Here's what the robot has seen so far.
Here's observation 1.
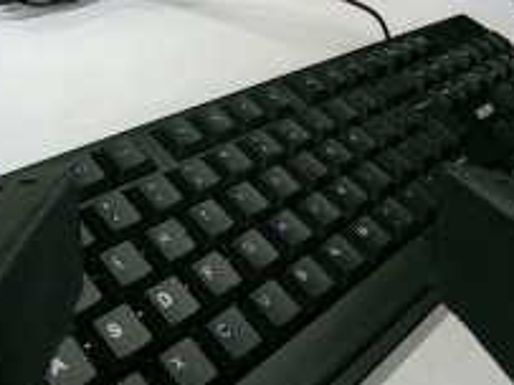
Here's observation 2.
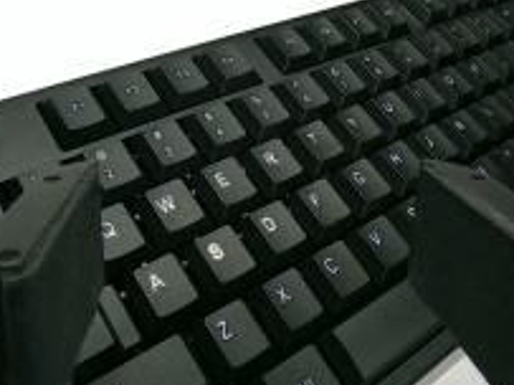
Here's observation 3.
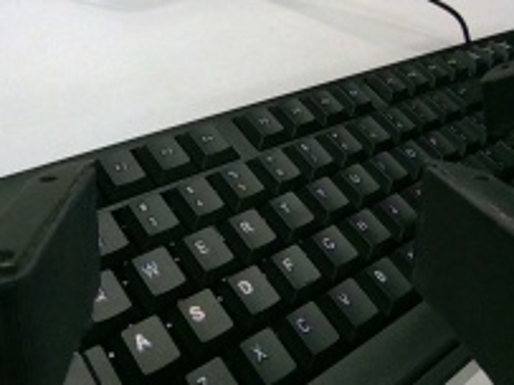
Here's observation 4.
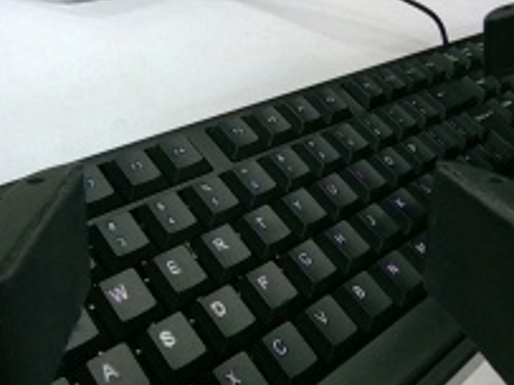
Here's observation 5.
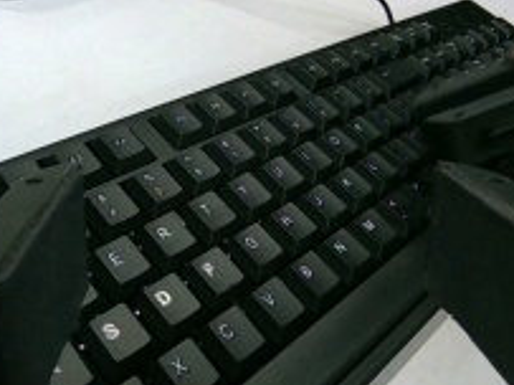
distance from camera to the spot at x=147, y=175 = 18.7 cm
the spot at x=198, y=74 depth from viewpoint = 27.6 cm
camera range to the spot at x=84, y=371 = 14.1 cm
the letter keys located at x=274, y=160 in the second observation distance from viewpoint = 16.8 cm
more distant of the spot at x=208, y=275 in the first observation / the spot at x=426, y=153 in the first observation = The spot at x=426, y=153 in the first observation
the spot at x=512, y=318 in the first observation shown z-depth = 8.5 cm
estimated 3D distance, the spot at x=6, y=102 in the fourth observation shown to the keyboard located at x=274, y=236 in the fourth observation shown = 12.5 cm
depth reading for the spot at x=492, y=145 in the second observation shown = 21.4 cm
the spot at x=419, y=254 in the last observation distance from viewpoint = 21.3 cm
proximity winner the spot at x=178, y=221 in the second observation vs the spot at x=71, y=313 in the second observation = The spot at x=71, y=313 in the second observation
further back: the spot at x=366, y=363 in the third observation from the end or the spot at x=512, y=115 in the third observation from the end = The spot at x=512, y=115 in the third observation from the end
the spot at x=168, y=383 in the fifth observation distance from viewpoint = 14.7 cm
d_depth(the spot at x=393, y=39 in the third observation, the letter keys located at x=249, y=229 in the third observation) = 17.2 cm
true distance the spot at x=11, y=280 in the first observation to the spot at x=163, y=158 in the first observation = 14.7 cm
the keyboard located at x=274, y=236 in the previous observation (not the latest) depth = 18.8 cm
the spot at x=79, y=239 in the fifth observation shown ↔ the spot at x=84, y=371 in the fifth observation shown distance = 6.3 cm
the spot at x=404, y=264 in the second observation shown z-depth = 16.9 cm
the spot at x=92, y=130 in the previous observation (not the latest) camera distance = 22.4 cm
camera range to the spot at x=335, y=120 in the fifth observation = 24.8 cm
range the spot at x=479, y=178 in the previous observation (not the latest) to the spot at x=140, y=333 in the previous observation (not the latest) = 10.2 cm
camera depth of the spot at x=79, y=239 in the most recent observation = 9.2 cm
